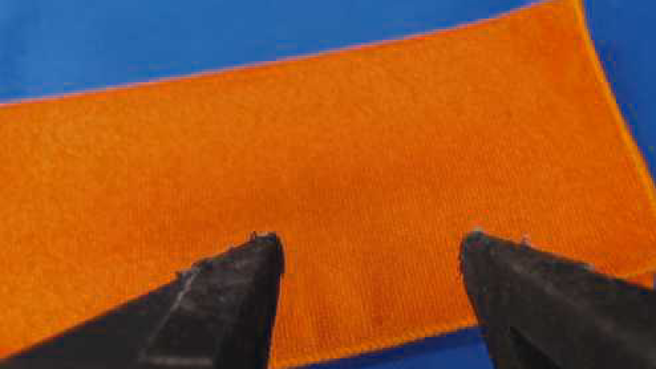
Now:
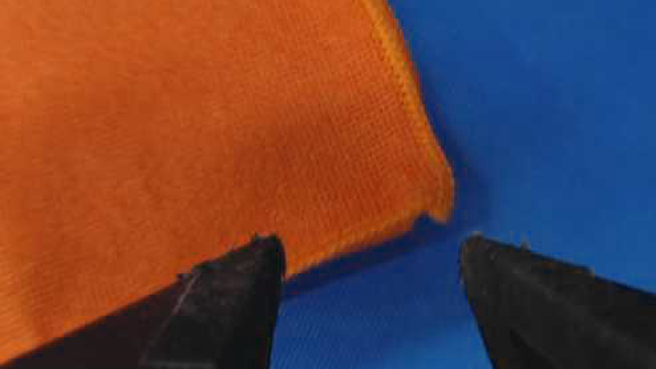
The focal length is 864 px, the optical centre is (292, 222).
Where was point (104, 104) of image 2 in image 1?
[421, 175]
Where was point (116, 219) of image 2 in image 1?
[423, 246]
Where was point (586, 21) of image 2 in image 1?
out of view
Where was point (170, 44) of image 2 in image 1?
[471, 146]
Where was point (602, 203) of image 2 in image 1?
out of view
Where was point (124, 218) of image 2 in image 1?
[429, 247]
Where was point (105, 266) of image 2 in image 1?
[412, 274]
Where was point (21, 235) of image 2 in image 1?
[356, 245]
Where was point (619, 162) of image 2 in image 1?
out of view
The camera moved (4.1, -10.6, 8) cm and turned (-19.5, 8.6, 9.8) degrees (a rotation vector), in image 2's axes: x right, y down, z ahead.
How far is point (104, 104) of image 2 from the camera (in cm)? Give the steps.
Match in image 1: (421, 175)
Lens distortion: small
Without the rotation = (421, 175) rotated by (19.5, -8.6, -9.8) degrees = (258, -147)
Disparity in y = -147 - 104 = -251 px
Pixels from centre = -147 - 222 = -369 px
Depth = (focal length * move down - pixels from centre * move ahead) / disparity = (864 * (-10.6) - (-369) * 8) / (-251) = (-9158.4 - (-2952)) / (-251) = -6206.4 / (-251) = 24.7 cm
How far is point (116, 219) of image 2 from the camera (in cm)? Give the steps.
Match in image 1: (423, 246)
Lens distortion: small
Without the rotation = (423, 246) rotated by (19.5, -8.6, -9.8) degrees = (271, -68)
Disparity in y = -68 - 219 = -287 px
Pixels from centre = -68 - 222 = -290 px
Depth = (focal length * move down - pixels from centre * move ahead) / disparity = (864 * (-10.6) - (-290) * 8) / (-287) = (-9158.4 - (-2320)) / (-287) = -6838.4 / (-287) = 23.8 cm
